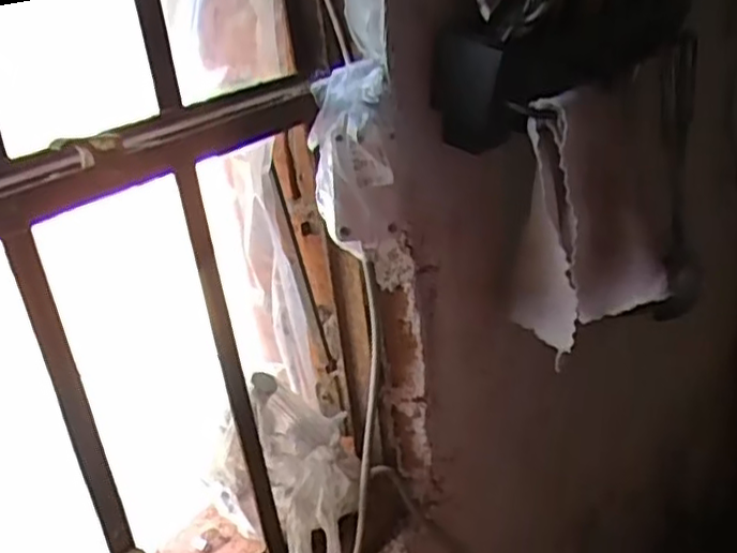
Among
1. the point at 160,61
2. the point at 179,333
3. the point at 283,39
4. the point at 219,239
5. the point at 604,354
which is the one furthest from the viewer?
the point at 604,354

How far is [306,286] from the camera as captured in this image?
2.580 feet

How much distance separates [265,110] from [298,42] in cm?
11.5

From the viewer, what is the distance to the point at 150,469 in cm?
78.9

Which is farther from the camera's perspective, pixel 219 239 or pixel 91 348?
pixel 219 239

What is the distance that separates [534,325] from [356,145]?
27.4cm

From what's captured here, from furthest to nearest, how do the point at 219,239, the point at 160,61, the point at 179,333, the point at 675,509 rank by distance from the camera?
the point at 675,509
the point at 219,239
the point at 179,333
the point at 160,61

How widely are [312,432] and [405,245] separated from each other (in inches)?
8.01

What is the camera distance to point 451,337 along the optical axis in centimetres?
76.4

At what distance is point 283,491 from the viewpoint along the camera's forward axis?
0.751 m

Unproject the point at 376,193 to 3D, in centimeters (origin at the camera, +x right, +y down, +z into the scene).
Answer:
(0.6, -6.5, 59.7)

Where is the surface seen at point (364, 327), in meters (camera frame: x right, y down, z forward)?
(-0.004, 0.048, 0.722)

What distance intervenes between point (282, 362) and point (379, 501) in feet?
0.615

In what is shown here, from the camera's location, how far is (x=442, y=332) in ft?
2.485

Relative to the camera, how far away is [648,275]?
67.9 cm

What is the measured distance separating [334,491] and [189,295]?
22.6 centimetres

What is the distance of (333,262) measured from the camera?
706mm

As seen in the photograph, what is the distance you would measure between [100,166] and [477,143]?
1.184 feet

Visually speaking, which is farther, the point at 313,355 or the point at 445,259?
the point at 313,355

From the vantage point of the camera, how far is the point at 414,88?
668mm

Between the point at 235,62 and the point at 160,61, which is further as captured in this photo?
the point at 235,62

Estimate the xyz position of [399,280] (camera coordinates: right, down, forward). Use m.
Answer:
(0.028, 0.003, 0.706)

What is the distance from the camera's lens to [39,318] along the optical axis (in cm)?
50.8
